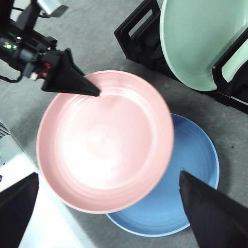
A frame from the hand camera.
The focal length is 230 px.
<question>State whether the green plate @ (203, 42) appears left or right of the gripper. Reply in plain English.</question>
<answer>For alignment with the green plate @ (203, 42), the direction of travel is right.</answer>
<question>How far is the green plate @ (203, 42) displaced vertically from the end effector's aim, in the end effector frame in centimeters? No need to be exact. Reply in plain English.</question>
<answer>The up/down move of the end effector in its own frame that lines it up with the green plate @ (203, 42) is 6 cm up.</answer>
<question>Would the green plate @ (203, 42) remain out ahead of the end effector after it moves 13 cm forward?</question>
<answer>Yes</answer>
